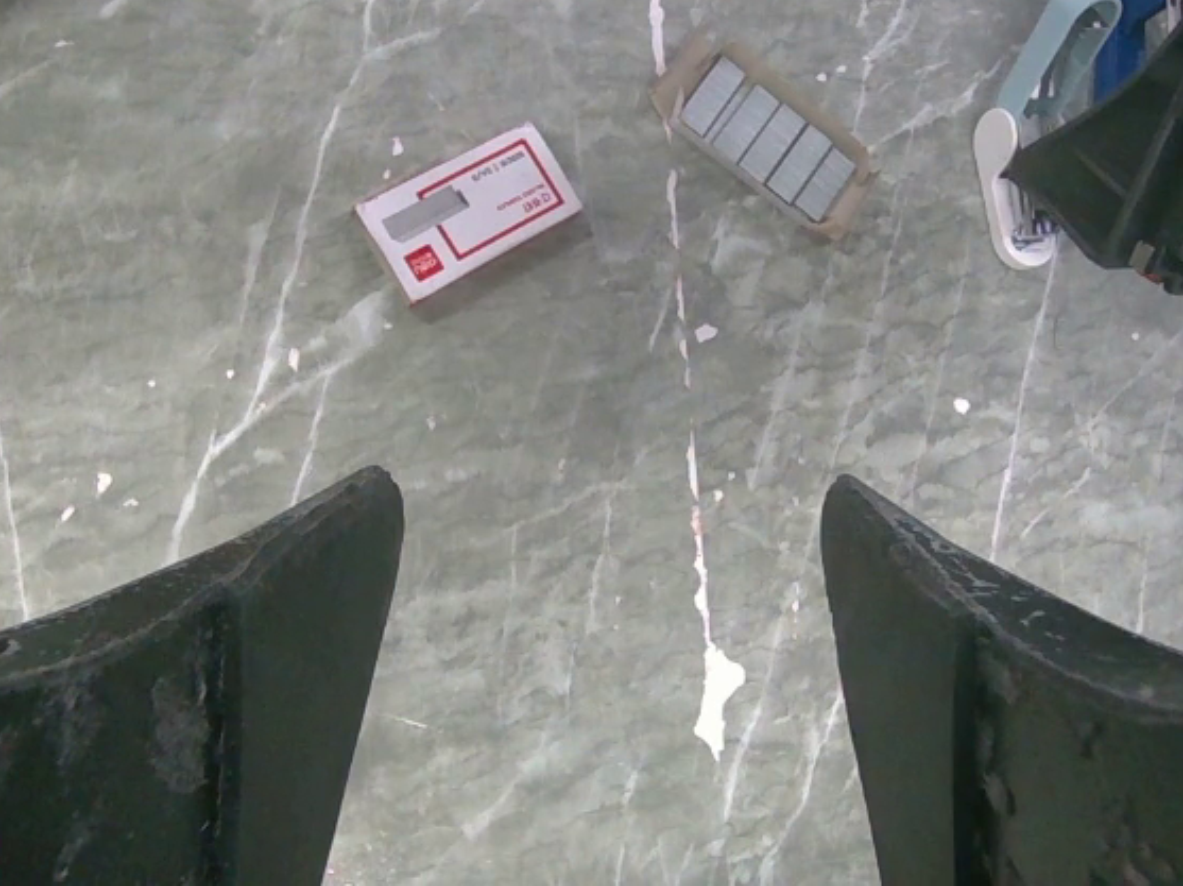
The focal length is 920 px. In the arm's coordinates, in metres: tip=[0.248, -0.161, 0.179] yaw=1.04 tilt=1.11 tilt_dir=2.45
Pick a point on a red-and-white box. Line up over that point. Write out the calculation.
Red-and-white box: pixel (451, 217)
Going straight down, the gripper lands at: (473, 528)
Offset right in the picture ≈ -0.014 m
Offset up in the picture ≈ 0.102 m
Picture right, in the arm's axes = (cos(yaw), sin(yaw)) = (cos(1.04), sin(1.04)) = (0.506, 0.862)
Picture up, in the arm's axes = (-sin(yaw), cos(yaw)) = (-0.862, 0.506)
Move = offset right × picture right + offset up × picture up = -0.014 × (0.506, 0.862) + 0.102 × (-0.862, 0.506) = (-0.095, 0.040) m
New position = tip + move = (0.248, -0.161) + (-0.095, 0.040) = (0.153, -0.121) m
Length of the move = √((-0.095)² + 0.040²) = 0.103 m
Lined up already (within 0.02 m)? 0.103 ≥ 0.02, so no
